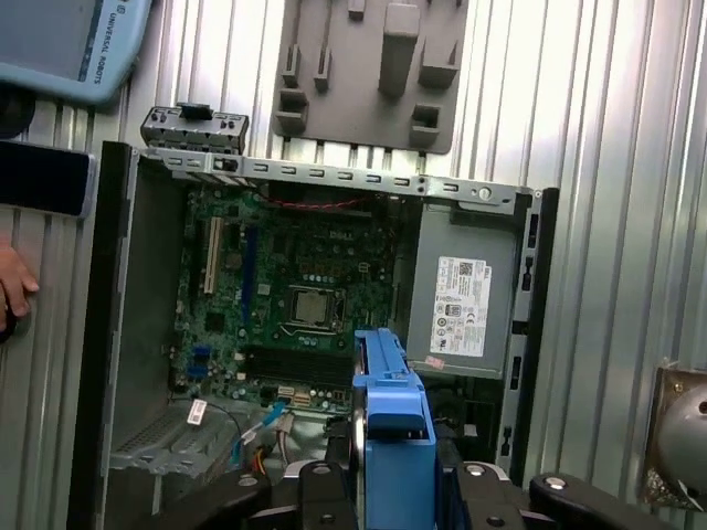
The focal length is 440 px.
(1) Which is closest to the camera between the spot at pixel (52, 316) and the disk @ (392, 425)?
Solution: The disk @ (392, 425), by the look of it.
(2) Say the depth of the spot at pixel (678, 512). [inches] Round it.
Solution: Roughly 20 inches from the viewpoint.
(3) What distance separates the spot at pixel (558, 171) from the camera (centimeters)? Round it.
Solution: Maybe 50 centimeters.
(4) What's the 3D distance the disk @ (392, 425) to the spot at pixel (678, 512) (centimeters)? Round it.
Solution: About 57 centimeters.
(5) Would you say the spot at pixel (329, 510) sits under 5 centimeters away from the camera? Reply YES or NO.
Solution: NO
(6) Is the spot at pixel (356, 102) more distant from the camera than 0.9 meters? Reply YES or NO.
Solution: NO
